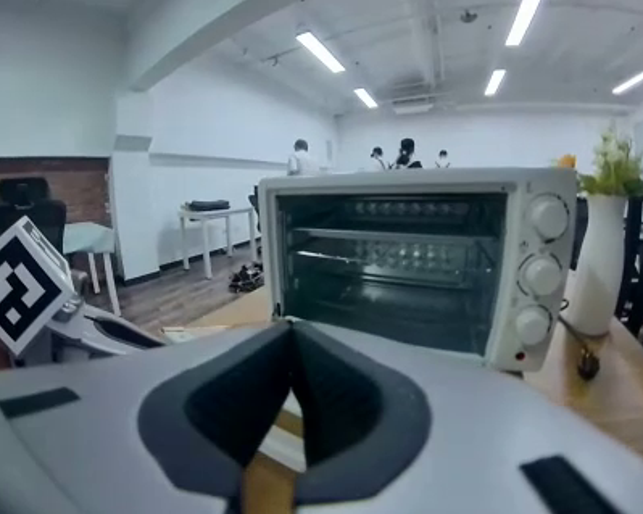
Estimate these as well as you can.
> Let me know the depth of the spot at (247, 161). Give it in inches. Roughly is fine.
143
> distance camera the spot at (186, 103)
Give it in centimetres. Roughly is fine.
242
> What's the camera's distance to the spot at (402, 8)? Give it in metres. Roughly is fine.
2.21
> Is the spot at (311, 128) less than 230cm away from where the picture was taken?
no
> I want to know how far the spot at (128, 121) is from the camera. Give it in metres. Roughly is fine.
1.72
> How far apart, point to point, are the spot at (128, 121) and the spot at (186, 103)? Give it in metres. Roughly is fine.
0.98
